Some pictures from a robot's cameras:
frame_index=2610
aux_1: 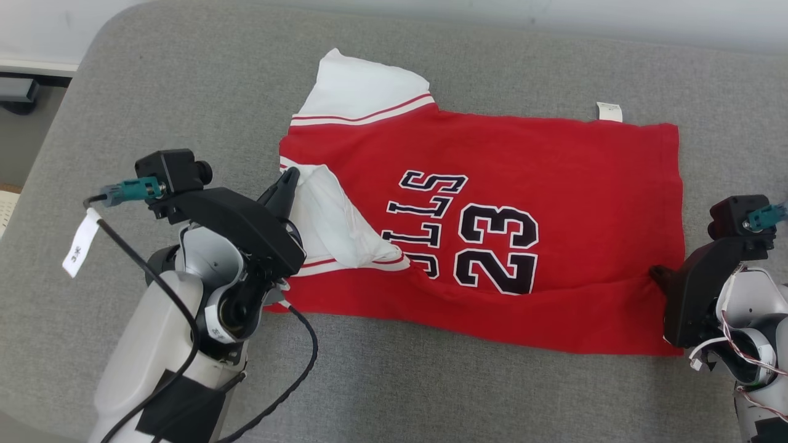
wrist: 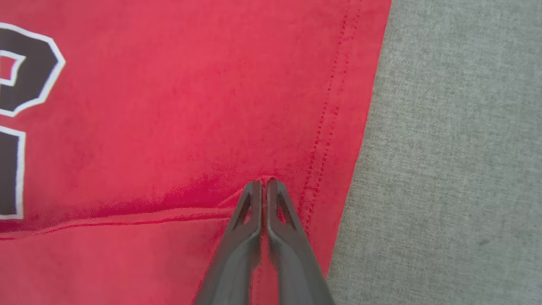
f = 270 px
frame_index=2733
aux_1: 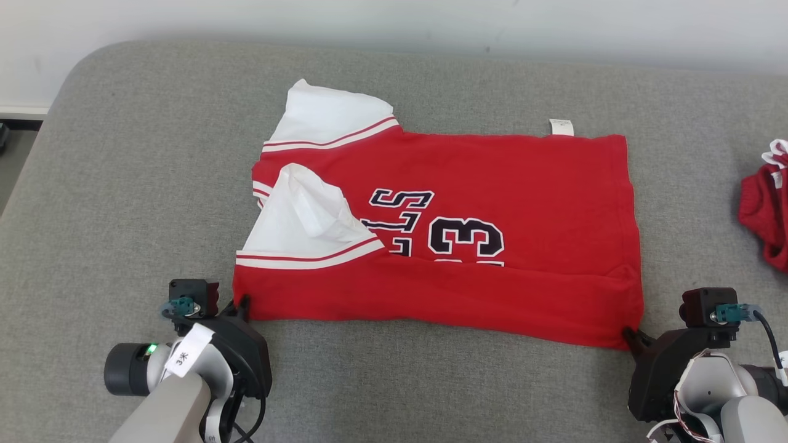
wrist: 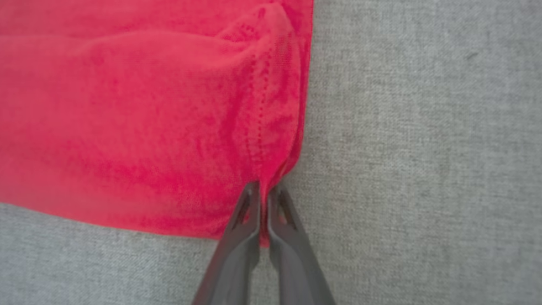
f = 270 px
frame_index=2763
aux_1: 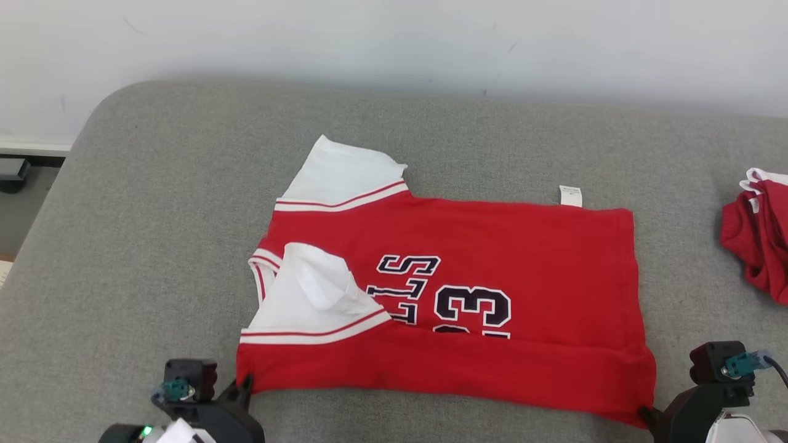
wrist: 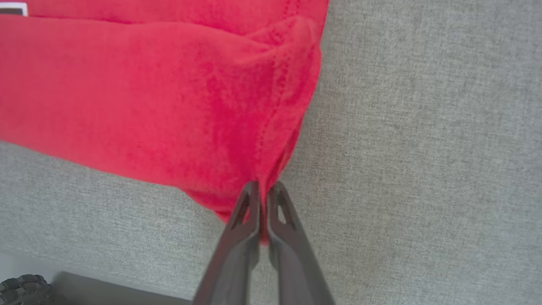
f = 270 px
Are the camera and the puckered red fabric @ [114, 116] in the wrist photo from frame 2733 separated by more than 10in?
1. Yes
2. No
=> 2
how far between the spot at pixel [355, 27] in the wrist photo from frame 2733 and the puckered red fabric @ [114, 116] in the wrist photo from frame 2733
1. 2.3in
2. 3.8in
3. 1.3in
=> 2
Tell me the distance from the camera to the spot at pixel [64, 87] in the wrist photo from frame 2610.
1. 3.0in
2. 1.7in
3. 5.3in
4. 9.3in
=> 3
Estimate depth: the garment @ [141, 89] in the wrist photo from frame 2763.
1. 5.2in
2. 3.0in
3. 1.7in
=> 1
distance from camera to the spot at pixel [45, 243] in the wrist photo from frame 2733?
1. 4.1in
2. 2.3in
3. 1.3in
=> 1
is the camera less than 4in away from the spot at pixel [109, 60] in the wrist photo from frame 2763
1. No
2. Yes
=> 1
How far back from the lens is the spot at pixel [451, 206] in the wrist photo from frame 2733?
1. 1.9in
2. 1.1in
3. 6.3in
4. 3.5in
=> 4
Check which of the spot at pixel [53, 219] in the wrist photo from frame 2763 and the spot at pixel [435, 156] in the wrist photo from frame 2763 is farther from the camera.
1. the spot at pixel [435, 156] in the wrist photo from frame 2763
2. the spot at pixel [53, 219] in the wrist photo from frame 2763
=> 2
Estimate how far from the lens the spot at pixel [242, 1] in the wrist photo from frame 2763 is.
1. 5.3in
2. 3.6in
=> 1
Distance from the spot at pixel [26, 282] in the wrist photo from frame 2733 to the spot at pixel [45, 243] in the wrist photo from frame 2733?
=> 0.7in
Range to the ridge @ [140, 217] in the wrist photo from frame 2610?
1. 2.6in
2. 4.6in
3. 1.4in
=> 2
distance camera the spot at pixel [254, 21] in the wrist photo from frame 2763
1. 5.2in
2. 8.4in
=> 1
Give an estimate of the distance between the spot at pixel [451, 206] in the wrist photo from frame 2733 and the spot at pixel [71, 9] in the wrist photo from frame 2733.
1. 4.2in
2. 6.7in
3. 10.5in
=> 2
